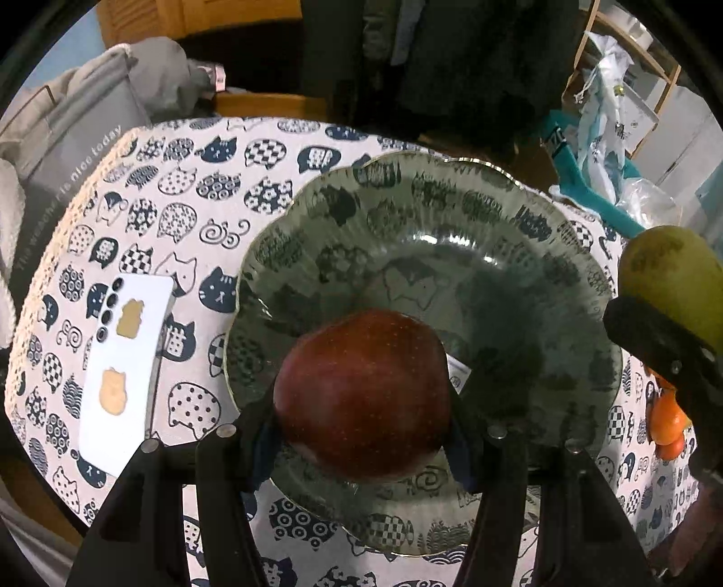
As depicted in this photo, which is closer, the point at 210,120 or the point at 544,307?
the point at 544,307

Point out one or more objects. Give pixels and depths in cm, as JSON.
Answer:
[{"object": "green plate", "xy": [497, 216], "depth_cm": 20.5}, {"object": "red apple", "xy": [364, 393], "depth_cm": 7.4}]

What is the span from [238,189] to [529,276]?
0.249 metres

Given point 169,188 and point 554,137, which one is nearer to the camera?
point 169,188

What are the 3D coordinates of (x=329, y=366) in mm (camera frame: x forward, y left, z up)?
(78, 9, -18)

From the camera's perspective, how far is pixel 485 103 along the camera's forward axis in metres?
0.379

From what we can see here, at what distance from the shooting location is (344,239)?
0.663 feet

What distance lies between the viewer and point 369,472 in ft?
0.252

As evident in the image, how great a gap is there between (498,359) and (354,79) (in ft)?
1.570

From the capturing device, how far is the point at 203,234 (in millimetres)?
194

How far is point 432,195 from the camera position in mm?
208

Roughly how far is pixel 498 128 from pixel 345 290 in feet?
1.780

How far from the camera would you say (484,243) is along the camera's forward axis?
0.674ft

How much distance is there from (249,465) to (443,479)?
0.139 metres

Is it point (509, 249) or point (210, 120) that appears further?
point (210, 120)

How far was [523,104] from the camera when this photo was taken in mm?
338

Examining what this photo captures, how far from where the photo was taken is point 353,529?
111mm

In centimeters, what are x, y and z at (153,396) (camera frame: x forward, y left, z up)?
(14.6, 14.3, -6.4)
